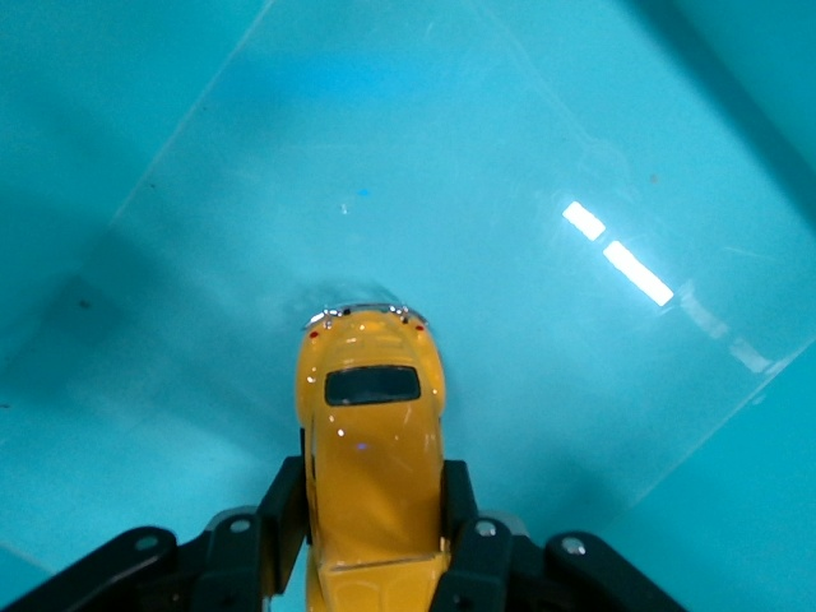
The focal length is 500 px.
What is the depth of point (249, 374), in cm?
17.5
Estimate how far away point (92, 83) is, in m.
0.146
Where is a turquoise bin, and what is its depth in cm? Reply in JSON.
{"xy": [576, 179], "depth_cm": 16.4}
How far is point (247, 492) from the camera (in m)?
0.187
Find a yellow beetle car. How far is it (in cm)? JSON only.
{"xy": [370, 385], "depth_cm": 13.9}
